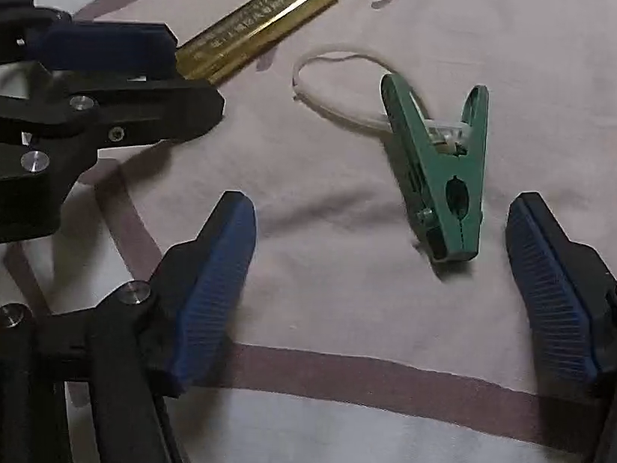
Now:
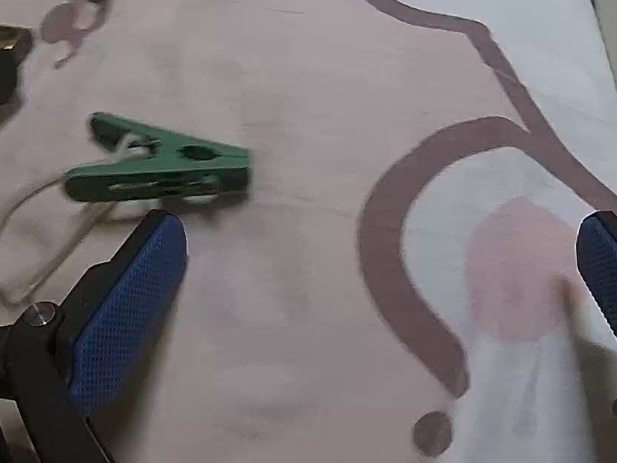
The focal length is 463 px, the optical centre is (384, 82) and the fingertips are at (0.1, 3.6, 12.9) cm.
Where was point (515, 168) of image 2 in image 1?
out of view
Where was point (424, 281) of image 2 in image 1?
out of view
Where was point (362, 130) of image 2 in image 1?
out of view
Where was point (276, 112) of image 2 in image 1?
[610, 53]
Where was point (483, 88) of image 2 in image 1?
out of view
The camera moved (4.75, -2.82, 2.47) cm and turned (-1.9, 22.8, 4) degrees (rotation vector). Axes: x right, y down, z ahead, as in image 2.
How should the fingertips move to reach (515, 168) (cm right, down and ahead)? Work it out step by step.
Same point in image 1: out of view, so can't triangulate
Depth ≈ 13.9 cm
Right of the camera ≈ 4.1 cm
Down from the camera ≈ 2.7 cm
From the fingertips = (right, down, depth) − fingertips = (4.1, 2.7, 13.9) − (0.1, 3.6, 12.9) = (4.0, -0.9, 1.0) cm
Between the fingers? maybe
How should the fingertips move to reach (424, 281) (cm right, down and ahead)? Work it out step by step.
Same point in image 1: out of view, so can't triangulate
Depth ≈ 11.0 cm
Right of the camera ≈ 1.0 cm
Down from the camera ≈ 5.0 cm
From the fingertips = (right, down, depth) − fingertips = (1.0, 5.0, 11.0) − (0.1, 3.6, 12.9) = (0.9, 1.4, -1.9) cm
Between the fingers? yes
